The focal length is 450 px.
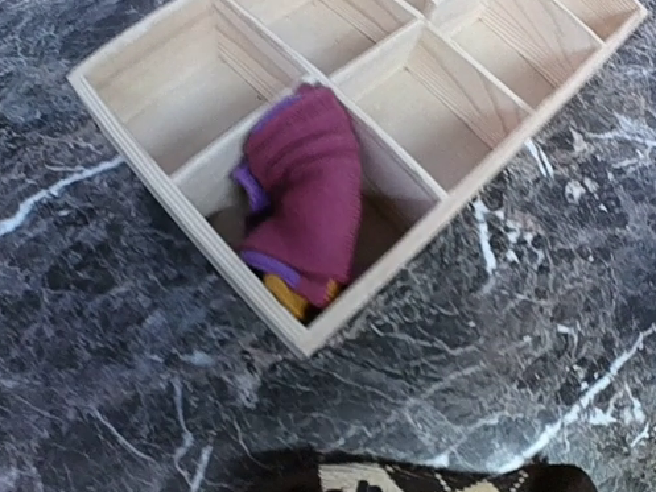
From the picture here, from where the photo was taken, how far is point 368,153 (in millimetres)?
188

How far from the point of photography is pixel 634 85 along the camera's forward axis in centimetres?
27.0

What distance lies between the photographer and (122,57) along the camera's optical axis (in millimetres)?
182

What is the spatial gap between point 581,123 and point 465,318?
155 millimetres

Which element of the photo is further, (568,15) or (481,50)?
(481,50)

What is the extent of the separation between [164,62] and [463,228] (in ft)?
0.572

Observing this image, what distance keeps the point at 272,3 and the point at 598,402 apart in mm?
286

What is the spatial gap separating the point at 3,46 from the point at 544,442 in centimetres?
40.7

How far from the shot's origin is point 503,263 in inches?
8.70

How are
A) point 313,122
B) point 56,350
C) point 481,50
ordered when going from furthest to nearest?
point 481,50
point 56,350
point 313,122

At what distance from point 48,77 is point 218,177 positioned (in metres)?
0.153

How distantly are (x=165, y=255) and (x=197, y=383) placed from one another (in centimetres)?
6.2

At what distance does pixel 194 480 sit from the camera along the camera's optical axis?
0.592 feet

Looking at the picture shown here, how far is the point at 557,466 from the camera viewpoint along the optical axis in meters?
0.186

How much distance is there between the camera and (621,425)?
7.97 inches

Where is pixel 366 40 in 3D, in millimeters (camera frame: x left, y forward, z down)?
(-22, 248, -122)

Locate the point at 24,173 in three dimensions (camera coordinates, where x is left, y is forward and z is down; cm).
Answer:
(16.8, 21.1, -4.2)

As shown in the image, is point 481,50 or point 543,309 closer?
point 543,309

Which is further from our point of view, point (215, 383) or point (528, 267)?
point (528, 267)

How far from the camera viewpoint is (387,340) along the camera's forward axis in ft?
0.674

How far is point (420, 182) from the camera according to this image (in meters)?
0.172

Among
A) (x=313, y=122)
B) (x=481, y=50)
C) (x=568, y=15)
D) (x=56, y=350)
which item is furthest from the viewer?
(x=481, y=50)

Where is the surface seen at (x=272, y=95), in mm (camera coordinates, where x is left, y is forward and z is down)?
(28, 221, -76)
